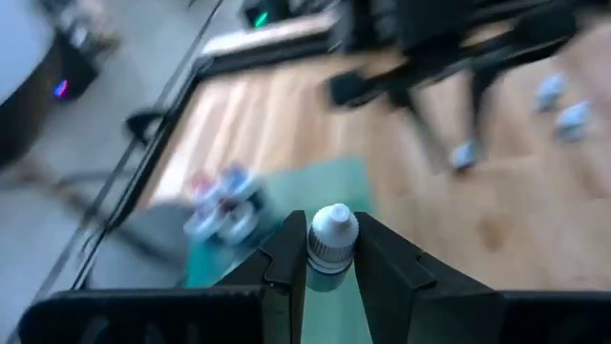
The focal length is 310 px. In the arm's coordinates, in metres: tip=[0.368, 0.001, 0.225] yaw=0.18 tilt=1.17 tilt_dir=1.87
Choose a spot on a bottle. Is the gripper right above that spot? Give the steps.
Bottle: at (332, 238)
Where the gripper would land: (336, 229)
Error right in the image ≈ 0.001 m
Error up in the image ≈ -0.012 m
Image right, in the arm's axes = (cos(yaw), sin(yaw)) = (cos(0.18), sin(0.18)) = (0.984, 0.179)
Image up, in the arm's axes = (-sin(yaw), cos(yaw)) = (-0.179, 0.984)
Move = error right × image right + error up × image up = 0.001 × (0.984, 0.179) + (-0.012) × (-0.179, 0.984) = (0.003, -0.012) m
Goal = tip + move = (0.368, 0.001) + (0.003, -0.012) = (0.371, -0.011) m
Length of the move = √(0.003² + (-0.012)²) = 0.012 m
Lined up (within 0.02 m)? 0.012 < 0.02, so yes
